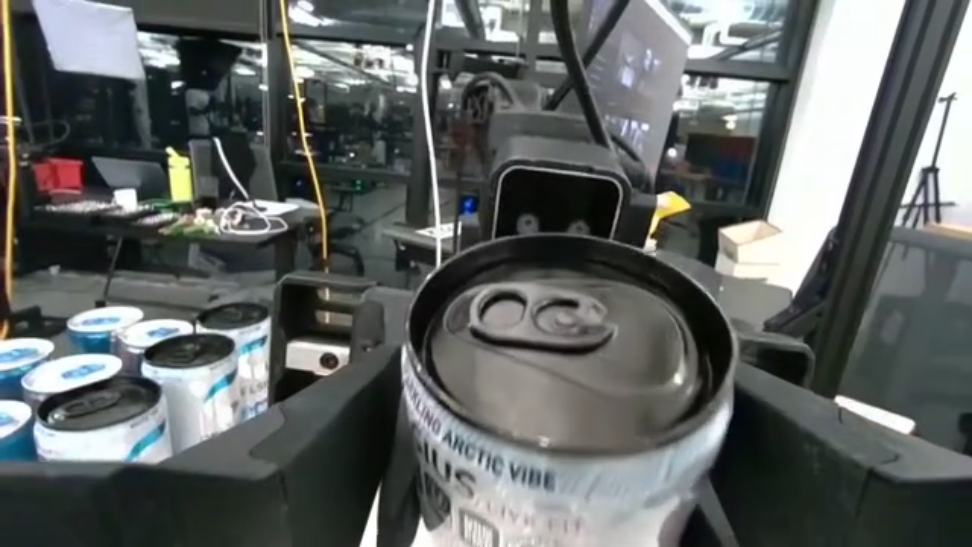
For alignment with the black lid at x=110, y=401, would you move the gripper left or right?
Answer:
left
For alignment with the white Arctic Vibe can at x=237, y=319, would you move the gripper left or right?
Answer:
left
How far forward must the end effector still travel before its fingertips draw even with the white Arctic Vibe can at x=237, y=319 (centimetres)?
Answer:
25.6 centimetres
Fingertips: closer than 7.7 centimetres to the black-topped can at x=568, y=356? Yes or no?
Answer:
yes
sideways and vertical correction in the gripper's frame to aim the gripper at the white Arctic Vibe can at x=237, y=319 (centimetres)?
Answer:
21.1 centimetres to the left, 10.8 centimetres down
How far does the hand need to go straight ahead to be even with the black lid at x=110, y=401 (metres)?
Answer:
0.129 metres
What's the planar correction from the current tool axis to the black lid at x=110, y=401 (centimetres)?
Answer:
21.9 centimetres to the left, 9.9 centimetres down
